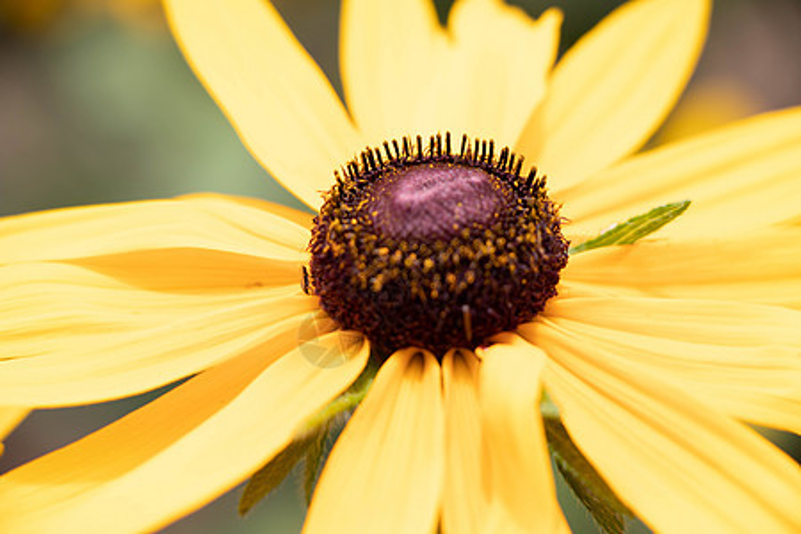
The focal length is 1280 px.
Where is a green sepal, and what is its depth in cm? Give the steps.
Pixel: (308, 444)
Edges: (242, 513), (380, 365)
Span in pixels = √((380 − 242)² + (513 − 365)²) = 202 px
Real span ≈ 1.2 cm
Distance from the camera = focal length × real span / span in pixels = 1280 × 1.2 / 202 = 7.6 cm
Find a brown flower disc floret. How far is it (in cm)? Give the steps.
Pixel: (435, 244)
Edges: (312, 255), (561, 234)
Span in pixels = √((561 − 312)² + (255 − 234)²) = 250 px
Real span ≈ 1.6 cm
Distance from the camera = focal length × real span / span in pixels = 1280 × 1.6 / 250 = 8.2 cm
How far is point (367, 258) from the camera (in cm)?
8.3
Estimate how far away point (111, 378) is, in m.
0.080
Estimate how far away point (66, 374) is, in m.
0.079
